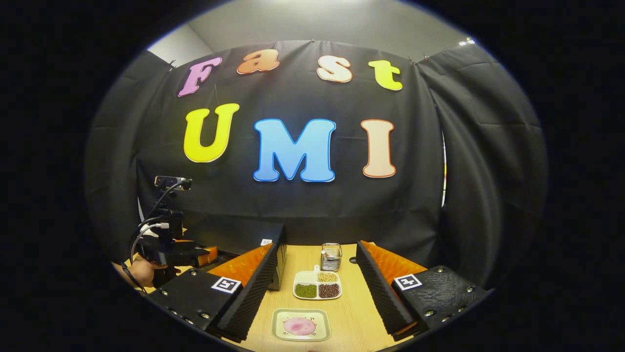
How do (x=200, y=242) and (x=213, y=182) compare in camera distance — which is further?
(x=213, y=182)

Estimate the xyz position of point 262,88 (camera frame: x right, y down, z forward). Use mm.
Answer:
(-234, -480, 581)

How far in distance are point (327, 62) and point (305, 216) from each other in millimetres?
906

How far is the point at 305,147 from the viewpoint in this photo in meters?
0.62

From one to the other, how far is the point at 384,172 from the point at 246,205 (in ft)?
2.09

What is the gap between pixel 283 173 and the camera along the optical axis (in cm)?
63.2

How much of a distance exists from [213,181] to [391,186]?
2.700ft

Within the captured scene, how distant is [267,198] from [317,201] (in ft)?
0.69

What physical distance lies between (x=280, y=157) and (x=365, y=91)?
557 millimetres

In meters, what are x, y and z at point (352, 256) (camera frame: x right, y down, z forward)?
(0.168, 0.377, 0.587)

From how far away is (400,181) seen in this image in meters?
0.67

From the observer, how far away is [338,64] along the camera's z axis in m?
0.62

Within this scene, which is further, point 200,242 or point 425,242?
point 425,242

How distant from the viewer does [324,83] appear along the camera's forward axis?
24.05 inches

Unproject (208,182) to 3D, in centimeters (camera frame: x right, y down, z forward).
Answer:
(-47.8, 1.3, 59.7)

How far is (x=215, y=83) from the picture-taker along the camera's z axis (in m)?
0.54

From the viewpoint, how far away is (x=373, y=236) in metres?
0.70

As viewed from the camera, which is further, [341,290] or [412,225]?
[412,225]

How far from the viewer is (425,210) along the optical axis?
0.66 metres

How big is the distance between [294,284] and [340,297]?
0.16 m

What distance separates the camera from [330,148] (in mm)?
637
